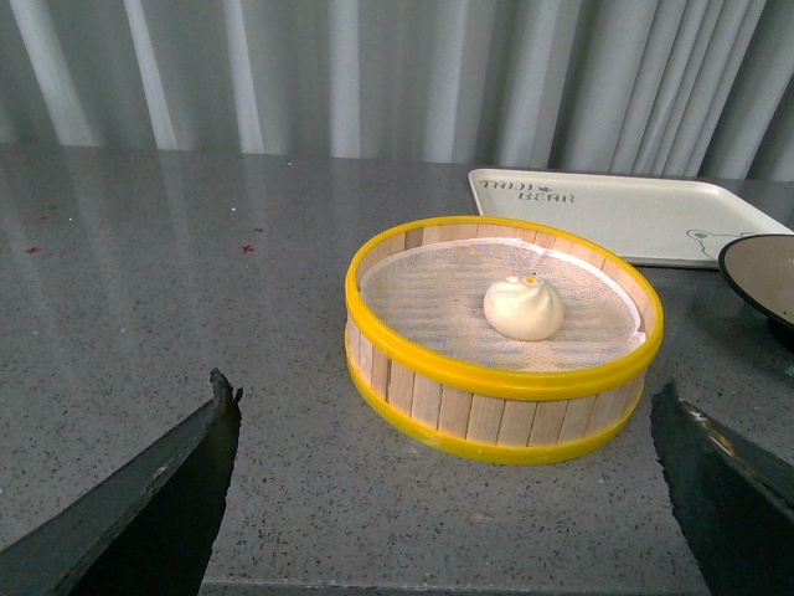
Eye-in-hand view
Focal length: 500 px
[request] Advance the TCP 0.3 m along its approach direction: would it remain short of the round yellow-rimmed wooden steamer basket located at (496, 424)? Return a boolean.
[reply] False
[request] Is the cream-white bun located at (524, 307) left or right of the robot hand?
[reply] Right, as far as I can tell.
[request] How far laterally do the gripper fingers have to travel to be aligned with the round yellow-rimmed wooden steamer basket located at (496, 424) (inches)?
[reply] From here, 1.9 in to the right.
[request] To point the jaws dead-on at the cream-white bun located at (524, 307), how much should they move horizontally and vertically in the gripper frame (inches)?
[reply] Go 3.1 in to the right and 4.1 in down.
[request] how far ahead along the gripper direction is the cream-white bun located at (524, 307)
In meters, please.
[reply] 0.219 m.
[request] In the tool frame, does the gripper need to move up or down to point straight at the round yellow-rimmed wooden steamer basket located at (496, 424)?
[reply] It's down in the gripper's frame.
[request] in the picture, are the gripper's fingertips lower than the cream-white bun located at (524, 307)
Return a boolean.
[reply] True.
